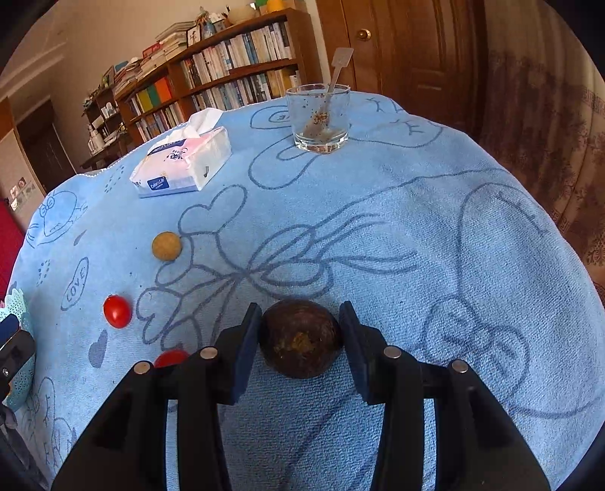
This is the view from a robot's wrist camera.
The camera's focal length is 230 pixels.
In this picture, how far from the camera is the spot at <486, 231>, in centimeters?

12.6 centimeters.

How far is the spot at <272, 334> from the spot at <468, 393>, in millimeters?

86 millimeters.

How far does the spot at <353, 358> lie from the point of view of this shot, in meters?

0.086 meters.

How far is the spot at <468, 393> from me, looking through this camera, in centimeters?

4.9 centimeters.

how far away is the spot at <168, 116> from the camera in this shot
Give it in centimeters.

129.5 centimeters.

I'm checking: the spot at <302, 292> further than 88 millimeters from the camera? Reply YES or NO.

YES.

